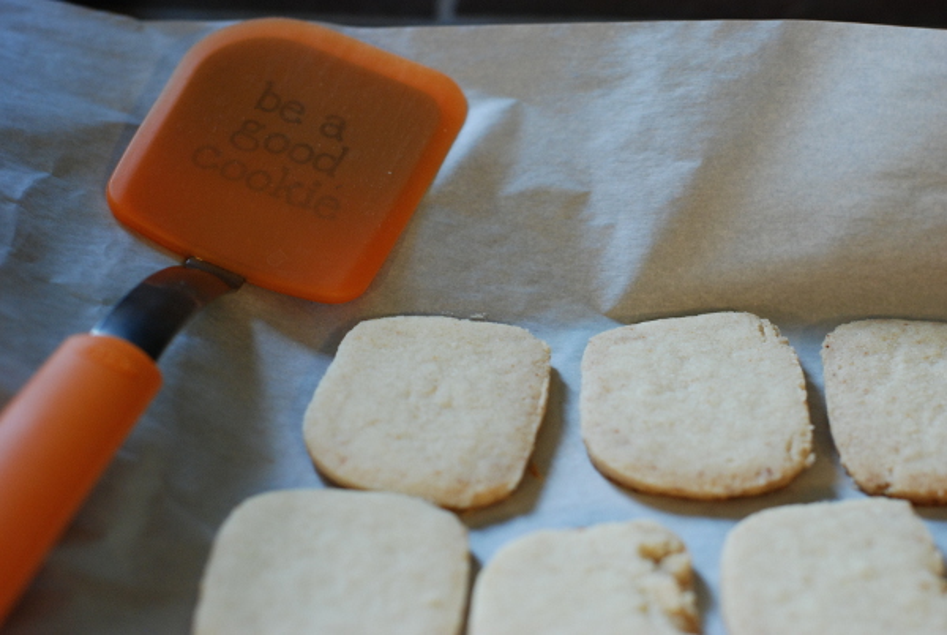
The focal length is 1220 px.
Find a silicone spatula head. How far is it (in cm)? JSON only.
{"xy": [288, 155], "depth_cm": 30.6}
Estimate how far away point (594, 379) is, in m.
0.284
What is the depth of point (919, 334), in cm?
29.1
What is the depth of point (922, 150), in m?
0.296
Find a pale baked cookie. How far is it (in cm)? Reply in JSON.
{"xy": [430, 409], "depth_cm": 27.5}
